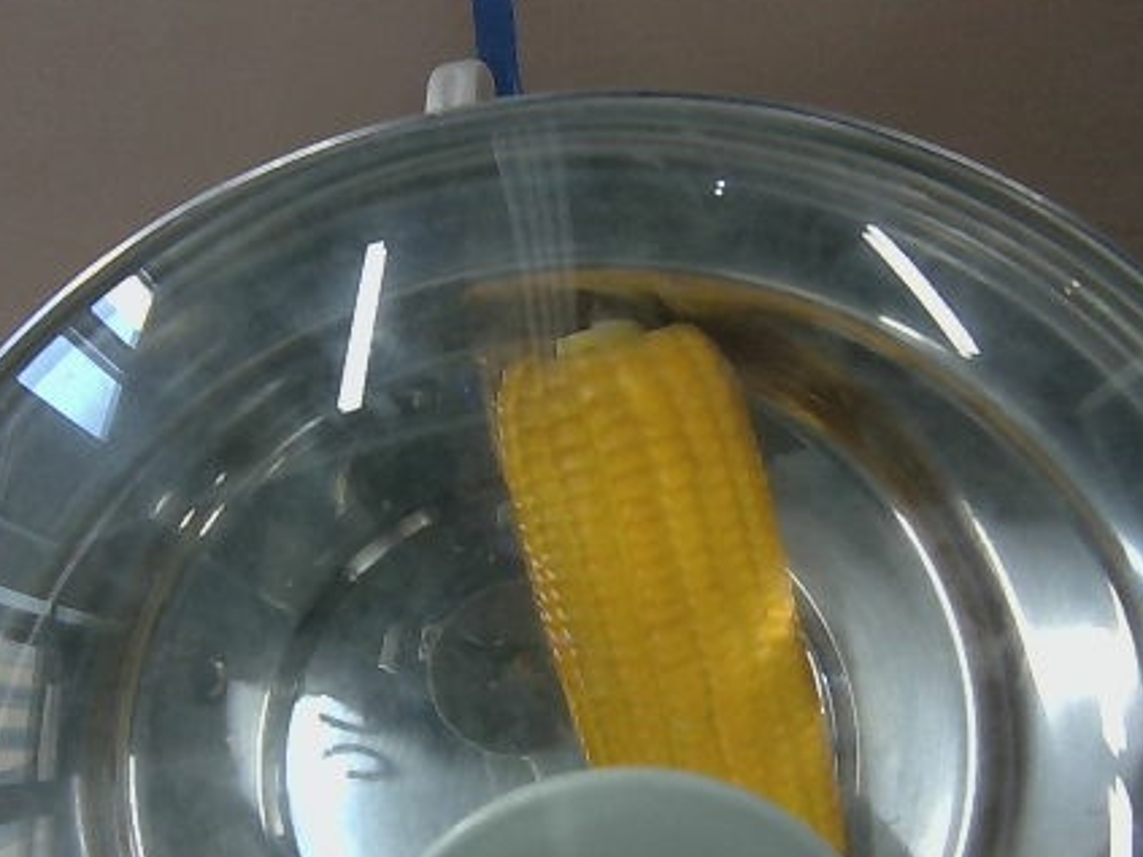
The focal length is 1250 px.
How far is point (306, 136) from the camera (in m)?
0.306
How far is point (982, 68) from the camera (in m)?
0.314
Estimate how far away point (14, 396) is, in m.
0.180
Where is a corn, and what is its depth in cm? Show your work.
Location: (628, 452)
Edge pixels: (545, 629), (783, 571)
Span in the image = √((783 − 545)² + (629 − 571)²) = 245 px
Physical span ≈ 4.6 cm
Depth = focal length × physical span / span in the image = 1250 × 4.6 / 245 = 23.5 cm
